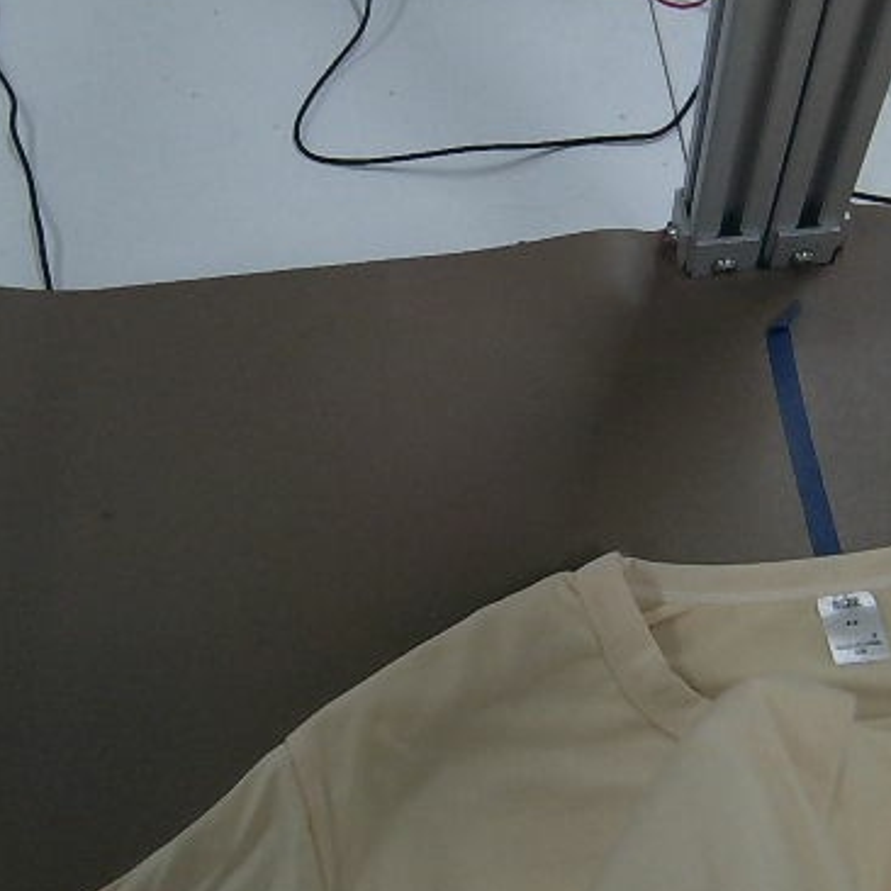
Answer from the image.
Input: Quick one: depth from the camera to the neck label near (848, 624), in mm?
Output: 405 mm.
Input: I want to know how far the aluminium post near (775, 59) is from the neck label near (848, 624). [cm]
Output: 19.9 cm.
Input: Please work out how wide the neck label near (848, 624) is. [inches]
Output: 0.8 in.
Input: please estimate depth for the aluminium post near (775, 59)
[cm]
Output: 38.4 cm.
